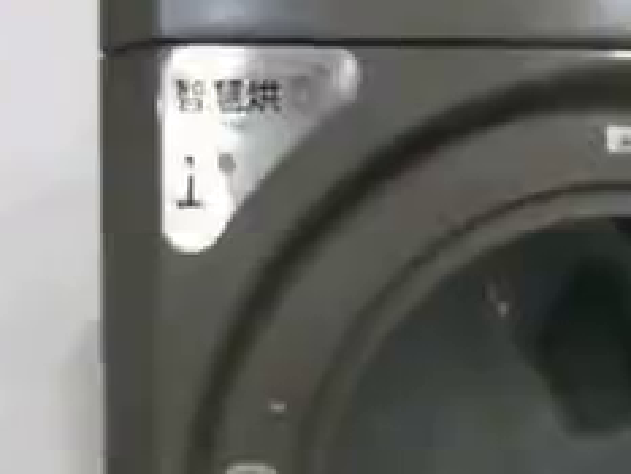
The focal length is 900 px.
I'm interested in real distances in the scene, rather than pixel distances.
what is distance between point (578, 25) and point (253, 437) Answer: 14.0 cm or so.
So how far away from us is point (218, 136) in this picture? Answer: 24.0 cm from the camera.
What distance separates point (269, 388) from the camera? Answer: 24.0 cm, roughly.
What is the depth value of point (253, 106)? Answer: Around 24.1 cm.
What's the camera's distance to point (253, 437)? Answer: Approximately 23.9 cm.
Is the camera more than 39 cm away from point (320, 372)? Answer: nope
